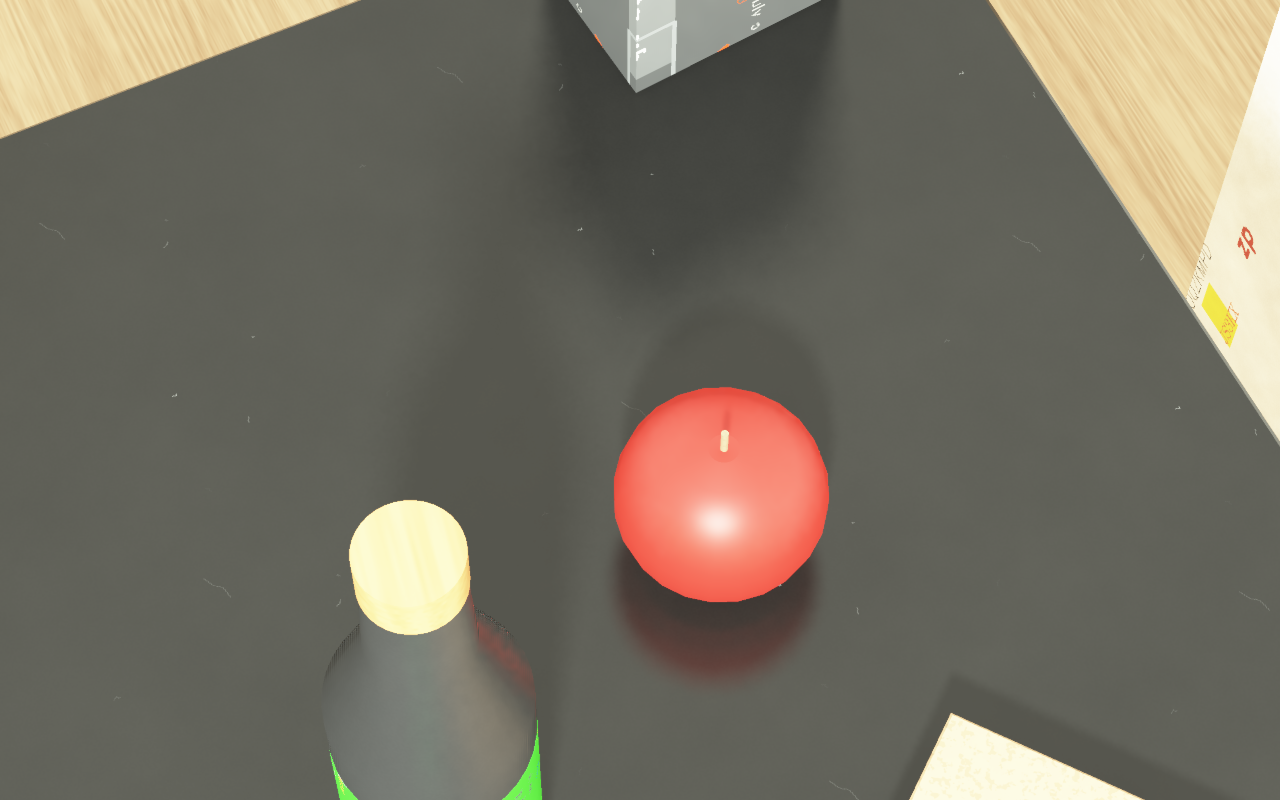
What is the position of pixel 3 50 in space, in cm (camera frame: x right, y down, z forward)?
(-44.8, -24.6, 215.8)

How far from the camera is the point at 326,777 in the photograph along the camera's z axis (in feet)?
3.265

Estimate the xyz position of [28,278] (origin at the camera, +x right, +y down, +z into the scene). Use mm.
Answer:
(-216, -43, 1084)

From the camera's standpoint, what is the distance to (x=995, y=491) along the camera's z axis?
1046mm

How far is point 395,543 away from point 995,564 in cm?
31.3

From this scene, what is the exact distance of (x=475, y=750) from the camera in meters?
0.839

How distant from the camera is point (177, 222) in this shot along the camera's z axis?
3.593ft

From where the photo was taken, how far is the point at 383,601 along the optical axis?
77.1cm

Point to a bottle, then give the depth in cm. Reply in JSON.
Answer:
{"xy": [426, 674], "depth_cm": 80.8}

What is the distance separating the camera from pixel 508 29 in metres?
1.136

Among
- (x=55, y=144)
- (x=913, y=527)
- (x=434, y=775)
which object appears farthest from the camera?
(x=55, y=144)

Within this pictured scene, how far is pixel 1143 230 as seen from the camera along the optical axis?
2093mm

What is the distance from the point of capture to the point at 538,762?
0.897m

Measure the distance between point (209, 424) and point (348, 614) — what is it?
88 millimetres

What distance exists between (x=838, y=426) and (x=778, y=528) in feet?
0.288

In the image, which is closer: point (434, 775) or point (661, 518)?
point (434, 775)

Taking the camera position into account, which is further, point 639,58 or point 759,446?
point 639,58

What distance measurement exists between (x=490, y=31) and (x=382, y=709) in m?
0.380
